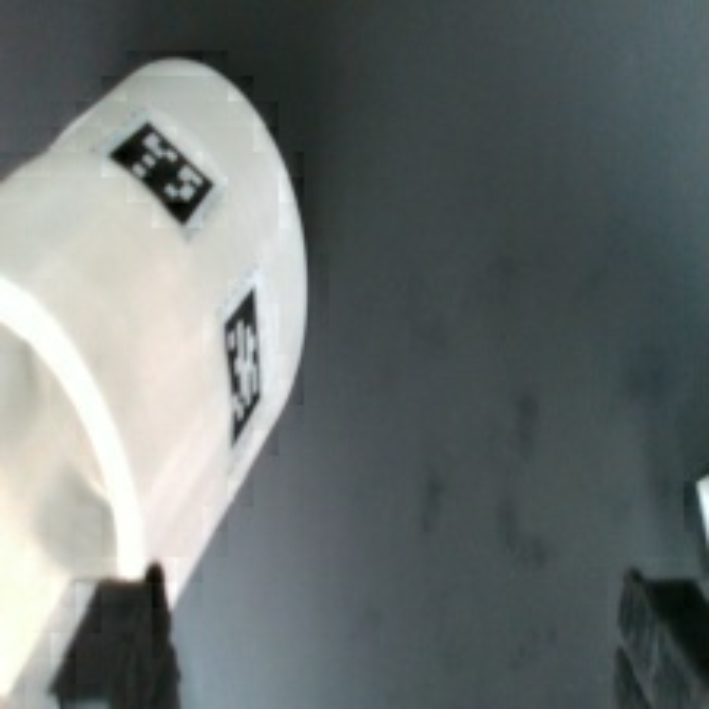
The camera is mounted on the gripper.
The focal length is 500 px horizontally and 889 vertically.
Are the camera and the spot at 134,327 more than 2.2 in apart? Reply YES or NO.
YES.
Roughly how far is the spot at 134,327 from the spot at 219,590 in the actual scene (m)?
0.127 m
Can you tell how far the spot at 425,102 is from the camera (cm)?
About 17.0 cm from the camera.
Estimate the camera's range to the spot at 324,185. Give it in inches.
It's about 7.0 in away.
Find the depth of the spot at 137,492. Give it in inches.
Estimated at 3.7 in.
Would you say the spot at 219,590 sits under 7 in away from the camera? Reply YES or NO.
NO.
